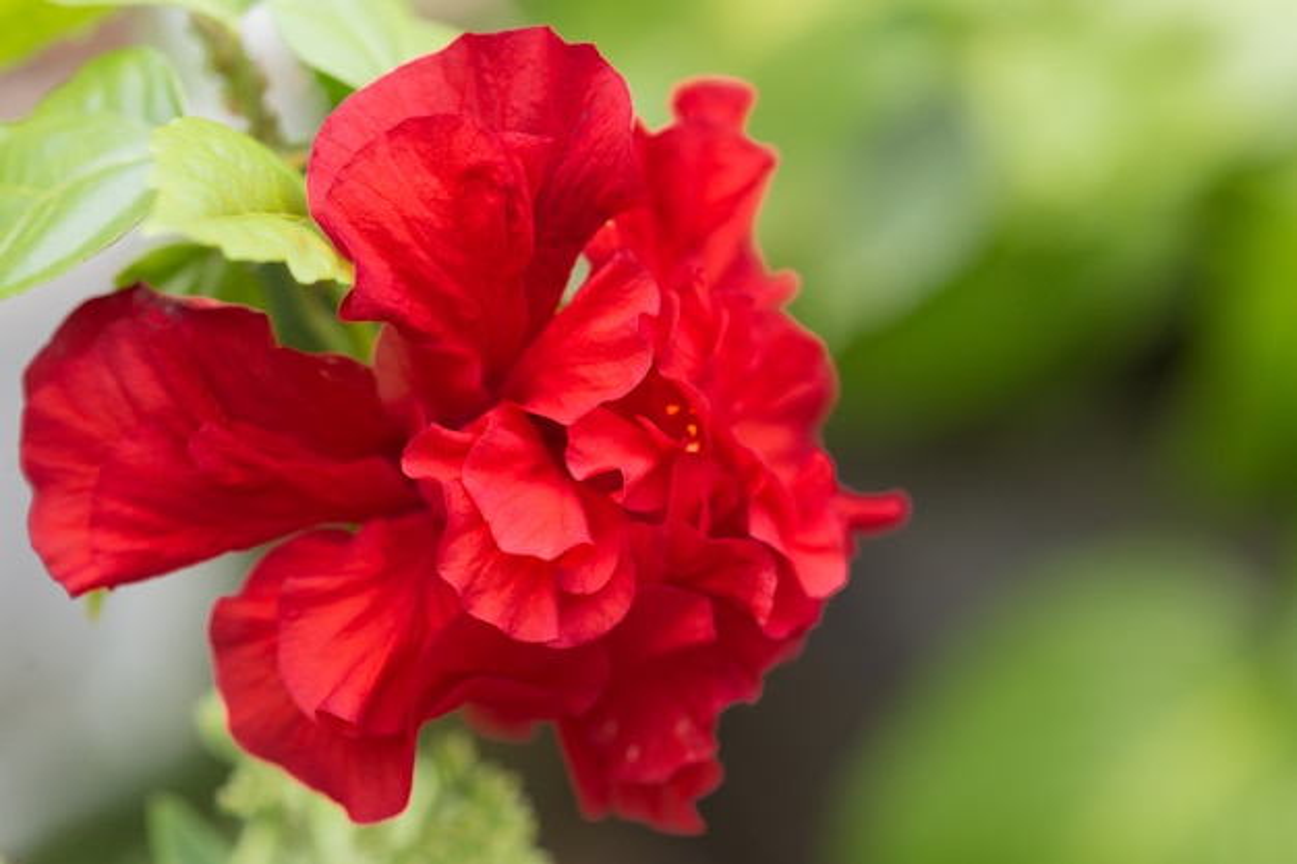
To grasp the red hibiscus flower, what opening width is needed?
About 4.3 in.
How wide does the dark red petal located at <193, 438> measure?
About 1.4 in.
